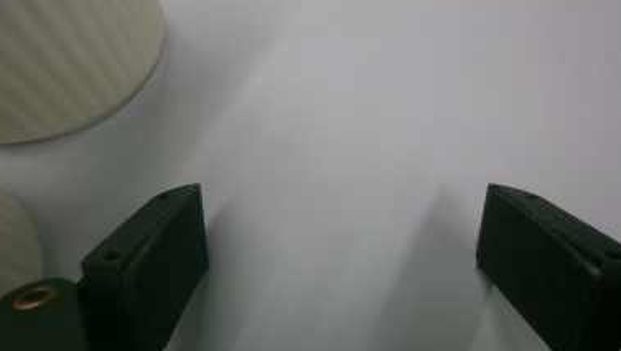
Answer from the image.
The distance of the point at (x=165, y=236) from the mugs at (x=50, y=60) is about 6.3 cm.
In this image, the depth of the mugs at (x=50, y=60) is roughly 9.3 cm.
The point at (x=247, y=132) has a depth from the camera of 12.0 cm.
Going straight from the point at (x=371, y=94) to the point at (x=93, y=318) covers 10.6 cm.
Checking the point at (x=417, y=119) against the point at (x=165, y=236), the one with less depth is the point at (x=165, y=236).
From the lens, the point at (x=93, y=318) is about 6.0 cm away.
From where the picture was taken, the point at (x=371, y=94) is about 12.9 cm away.
